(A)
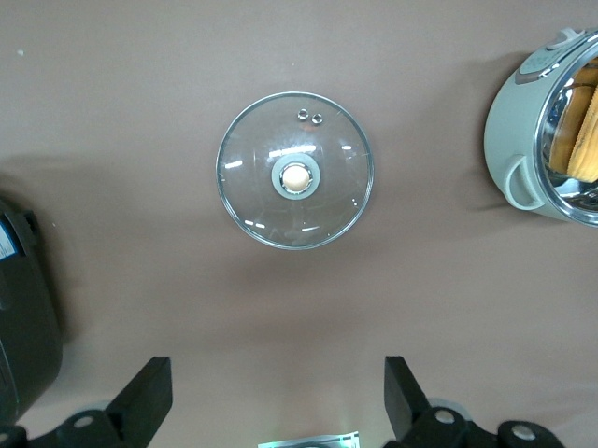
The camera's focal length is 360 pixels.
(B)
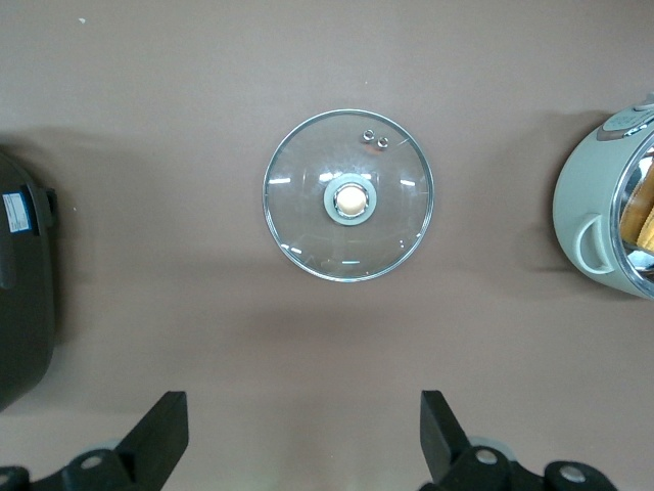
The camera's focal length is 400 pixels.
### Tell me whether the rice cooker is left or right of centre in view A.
right

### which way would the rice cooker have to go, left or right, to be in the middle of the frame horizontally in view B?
right

